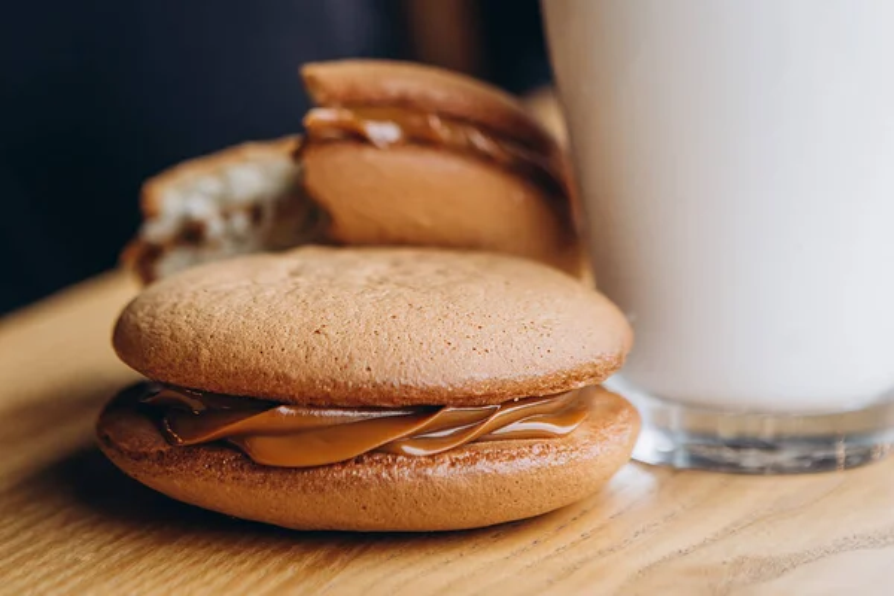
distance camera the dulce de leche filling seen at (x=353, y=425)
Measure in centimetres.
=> 23.0 centimetres
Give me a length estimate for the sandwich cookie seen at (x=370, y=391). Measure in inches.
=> 2.8 inches
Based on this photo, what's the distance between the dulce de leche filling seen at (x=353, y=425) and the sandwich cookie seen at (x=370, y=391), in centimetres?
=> 0.7 centimetres
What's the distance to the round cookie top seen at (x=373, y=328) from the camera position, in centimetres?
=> 23.2 centimetres
